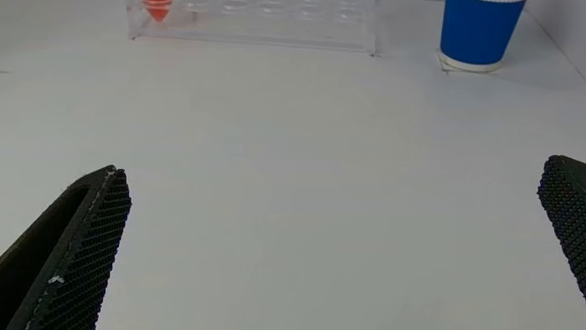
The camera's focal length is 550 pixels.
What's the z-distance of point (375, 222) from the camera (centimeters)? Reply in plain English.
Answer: Point (375, 222) appears at a camera distance of 32.7 centimeters.
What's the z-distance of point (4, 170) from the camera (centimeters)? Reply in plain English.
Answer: Point (4, 170) appears at a camera distance of 35.0 centimeters.
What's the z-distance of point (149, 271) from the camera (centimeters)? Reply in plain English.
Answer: Point (149, 271) appears at a camera distance of 28.5 centimeters.
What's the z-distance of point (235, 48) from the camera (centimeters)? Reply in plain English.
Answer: Point (235, 48) appears at a camera distance of 52.2 centimeters.
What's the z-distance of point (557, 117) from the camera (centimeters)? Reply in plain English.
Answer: Point (557, 117) appears at a camera distance of 44.7 centimeters.
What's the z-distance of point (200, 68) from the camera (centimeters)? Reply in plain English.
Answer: Point (200, 68) appears at a camera distance of 48.4 centimeters.
